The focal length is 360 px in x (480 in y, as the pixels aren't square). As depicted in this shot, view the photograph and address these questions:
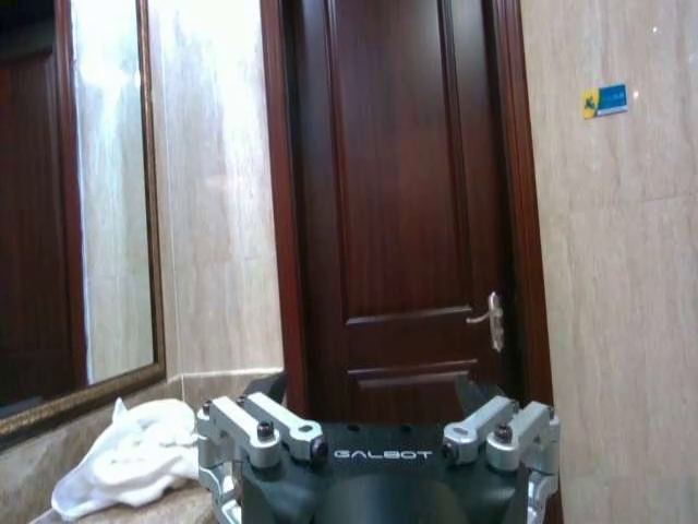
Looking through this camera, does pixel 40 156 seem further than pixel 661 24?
Yes

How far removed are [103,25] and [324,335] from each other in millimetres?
1164

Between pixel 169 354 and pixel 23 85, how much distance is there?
1040mm

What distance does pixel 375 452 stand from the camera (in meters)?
0.124

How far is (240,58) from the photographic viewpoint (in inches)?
48.60

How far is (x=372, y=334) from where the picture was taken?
4.029 ft

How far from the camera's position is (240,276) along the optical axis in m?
1.201

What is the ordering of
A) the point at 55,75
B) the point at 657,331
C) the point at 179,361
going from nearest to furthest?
the point at 657,331
the point at 179,361
the point at 55,75

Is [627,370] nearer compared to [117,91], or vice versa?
[627,370]

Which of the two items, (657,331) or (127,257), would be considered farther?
(127,257)

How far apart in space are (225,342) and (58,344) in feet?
2.270

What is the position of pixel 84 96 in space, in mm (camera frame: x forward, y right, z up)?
(1289, -976, 457)

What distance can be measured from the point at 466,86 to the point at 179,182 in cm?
102.1

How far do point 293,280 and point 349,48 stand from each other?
2.127 feet

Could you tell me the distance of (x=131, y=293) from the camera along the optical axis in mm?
1248

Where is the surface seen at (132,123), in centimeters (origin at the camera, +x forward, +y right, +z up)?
(126.7, -78.8, 37.7)

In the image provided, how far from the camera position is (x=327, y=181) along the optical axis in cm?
126.1

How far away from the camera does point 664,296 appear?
102.3 centimetres

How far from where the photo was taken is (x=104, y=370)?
1233 millimetres

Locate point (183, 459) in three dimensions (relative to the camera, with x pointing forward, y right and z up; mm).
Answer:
(794, -379, -328)

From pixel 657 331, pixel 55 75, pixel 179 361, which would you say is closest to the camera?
pixel 657 331

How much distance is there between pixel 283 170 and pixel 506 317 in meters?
0.815

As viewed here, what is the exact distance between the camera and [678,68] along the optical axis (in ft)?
3.397
